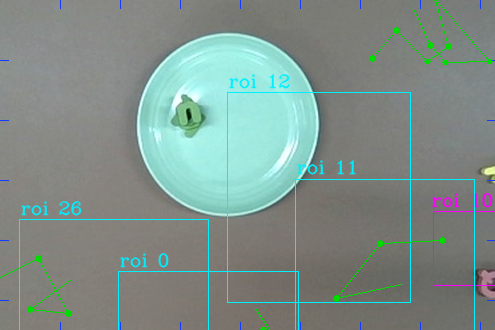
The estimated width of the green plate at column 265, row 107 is 0.202 m.
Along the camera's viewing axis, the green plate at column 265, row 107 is 0.584 m out.
